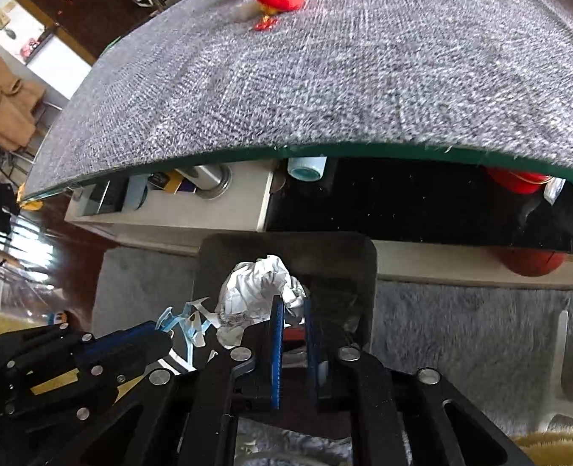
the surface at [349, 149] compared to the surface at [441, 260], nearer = surface at [349, 149]
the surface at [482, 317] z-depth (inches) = 13.2
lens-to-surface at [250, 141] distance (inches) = 3.9
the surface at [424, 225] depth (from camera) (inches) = 8.9
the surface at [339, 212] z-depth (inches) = 10.2
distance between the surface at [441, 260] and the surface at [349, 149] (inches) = 13.4
